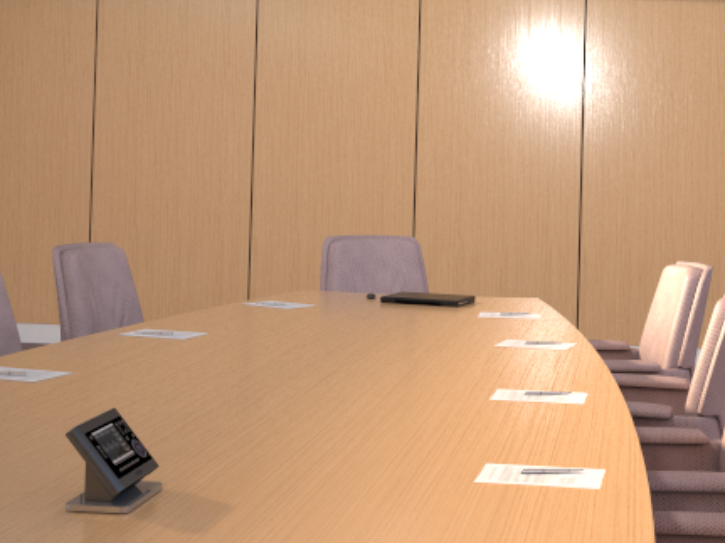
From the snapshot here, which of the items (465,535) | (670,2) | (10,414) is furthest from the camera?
(670,2)

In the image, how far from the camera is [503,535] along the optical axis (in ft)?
7.88

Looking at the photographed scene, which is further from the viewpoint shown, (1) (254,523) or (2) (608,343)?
(2) (608,343)

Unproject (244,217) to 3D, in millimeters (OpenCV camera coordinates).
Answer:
(-769, -361, 9987)

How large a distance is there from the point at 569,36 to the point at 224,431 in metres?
6.72

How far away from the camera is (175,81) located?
10009mm

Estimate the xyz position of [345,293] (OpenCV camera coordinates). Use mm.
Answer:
(-66, 88, 6304)

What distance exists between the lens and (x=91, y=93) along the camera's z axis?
10.1m

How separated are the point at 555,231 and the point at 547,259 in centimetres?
19

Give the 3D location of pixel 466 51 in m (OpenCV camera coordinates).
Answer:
(0.68, -1.43, 9.64)

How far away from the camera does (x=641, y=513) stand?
2.55 metres

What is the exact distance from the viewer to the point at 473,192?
9702mm

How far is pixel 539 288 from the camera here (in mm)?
9674

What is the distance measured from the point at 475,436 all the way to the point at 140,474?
0.86 m

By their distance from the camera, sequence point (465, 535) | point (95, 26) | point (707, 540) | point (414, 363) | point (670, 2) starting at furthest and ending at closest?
point (95, 26)
point (670, 2)
point (414, 363)
point (707, 540)
point (465, 535)

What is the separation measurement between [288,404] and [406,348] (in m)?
1.05

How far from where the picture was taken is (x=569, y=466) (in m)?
2.92

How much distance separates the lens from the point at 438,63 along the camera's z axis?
31.7 feet

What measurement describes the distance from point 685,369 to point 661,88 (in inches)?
174

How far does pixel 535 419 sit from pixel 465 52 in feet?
21.2

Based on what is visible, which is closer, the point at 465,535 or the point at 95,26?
the point at 465,535

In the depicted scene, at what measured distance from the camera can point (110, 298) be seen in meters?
6.03

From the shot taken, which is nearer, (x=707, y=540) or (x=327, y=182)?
(x=707, y=540)
